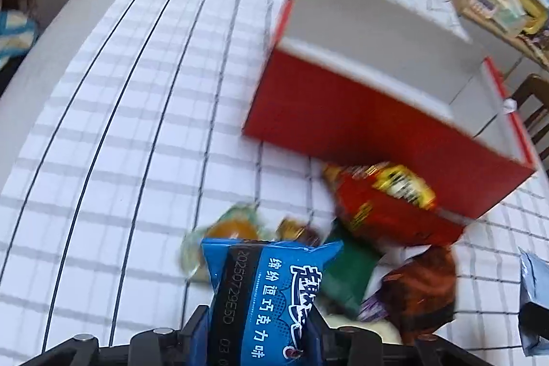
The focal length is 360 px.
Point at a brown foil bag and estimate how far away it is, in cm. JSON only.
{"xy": [421, 292], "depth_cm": 23.5}
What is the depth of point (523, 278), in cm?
21.1
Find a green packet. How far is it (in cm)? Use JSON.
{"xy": [349, 275], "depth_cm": 26.8}
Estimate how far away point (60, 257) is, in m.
0.242
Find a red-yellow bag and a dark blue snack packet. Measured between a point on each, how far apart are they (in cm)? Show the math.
Red-yellow bag: at (390, 200), depth ≈ 25.4 cm
Dark blue snack packet: at (264, 306), depth ≈ 13.9 cm
Gap in the image plane ≈ 10.8 cm
Depth gap = 25.4 - 13.9 = 11.5 cm
Total distance = √(gap in the image plane² + depth gap²) = √(10.8² + 11.5²) = 15.8 cm
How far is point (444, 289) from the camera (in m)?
0.240
